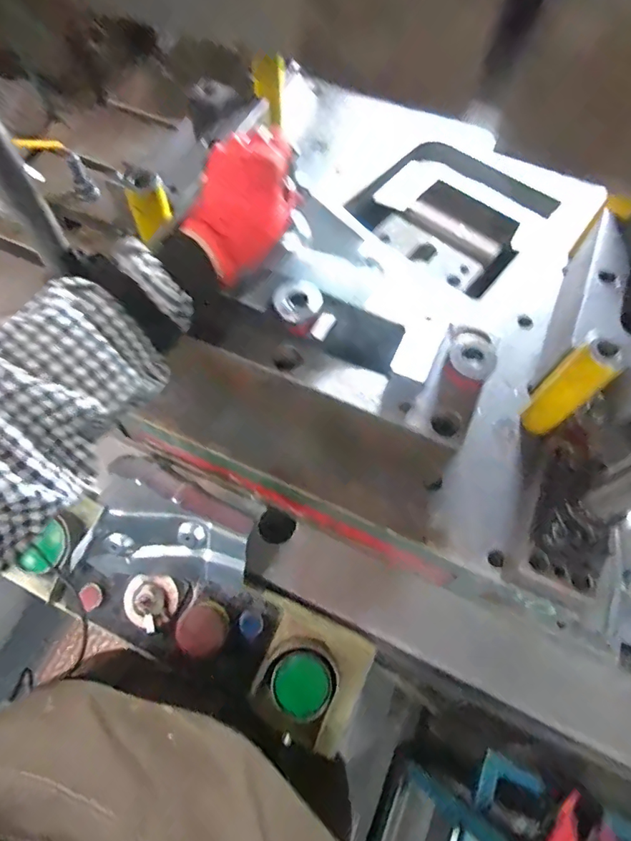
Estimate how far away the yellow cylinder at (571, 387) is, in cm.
49.4
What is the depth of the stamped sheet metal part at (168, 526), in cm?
59.3
